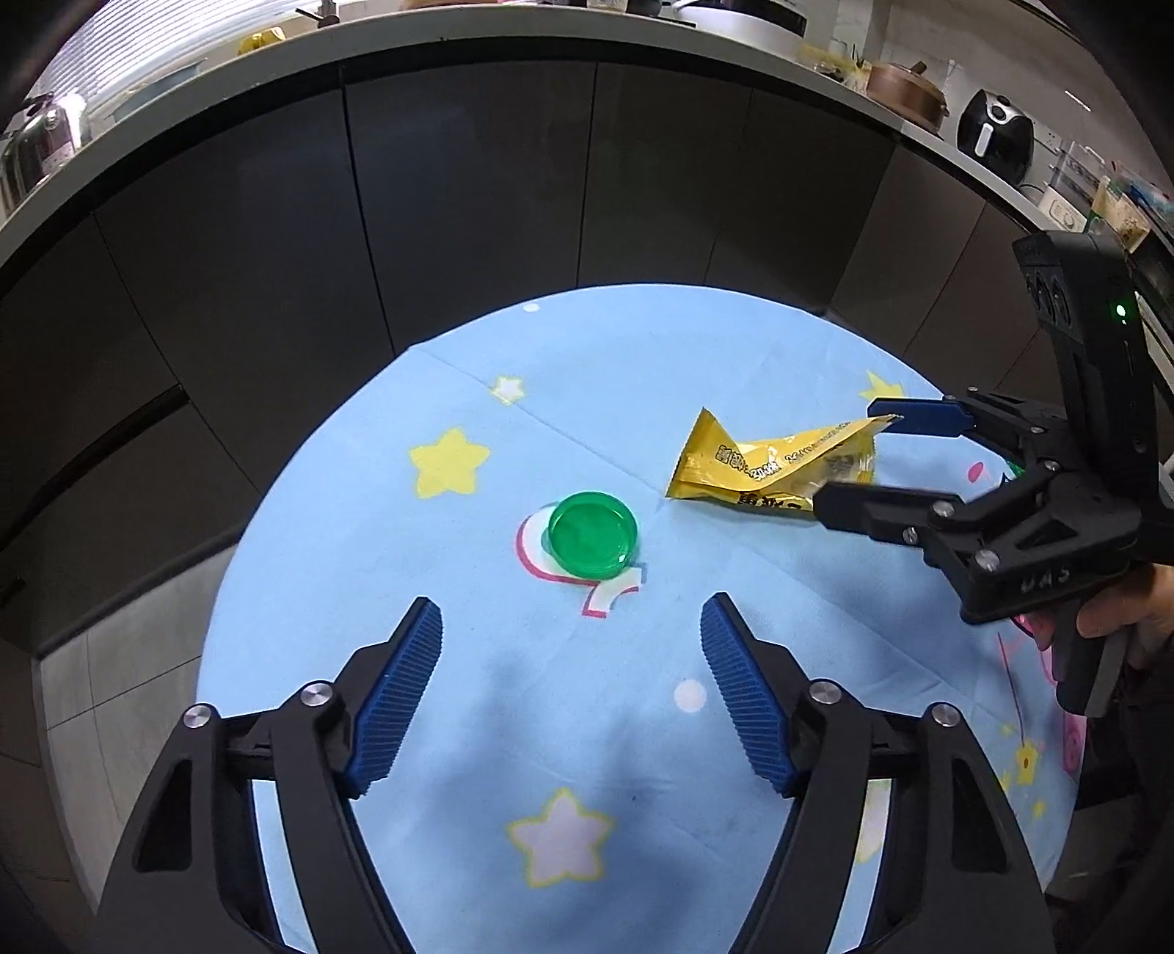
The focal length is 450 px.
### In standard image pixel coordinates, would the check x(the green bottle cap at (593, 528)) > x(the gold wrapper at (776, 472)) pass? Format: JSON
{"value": "no"}

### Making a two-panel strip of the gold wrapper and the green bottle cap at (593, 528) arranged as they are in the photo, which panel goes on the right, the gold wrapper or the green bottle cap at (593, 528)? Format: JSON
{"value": "the gold wrapper"}

